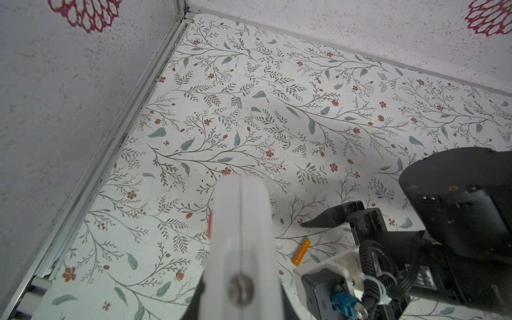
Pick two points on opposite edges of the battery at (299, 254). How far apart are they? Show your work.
Real size ≈ 4.3 cm
Endpoints: (294, 264), (308, 239)
Size in the image = √((308 - 294)² + (264 - 239)²) = 29 px
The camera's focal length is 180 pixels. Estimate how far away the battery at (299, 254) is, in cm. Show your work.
Distance from the camera = focal length × real size / size in the image = 180 × 4.3 / 29 = 26.7 cm
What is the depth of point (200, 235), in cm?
28.8
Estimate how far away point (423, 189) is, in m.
0.13
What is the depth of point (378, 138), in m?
0.38
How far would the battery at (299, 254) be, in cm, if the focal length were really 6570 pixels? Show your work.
Distance from the camera = focal length × real size / size in the image = 6570 × 4.3 / 29 = 974.2 cm
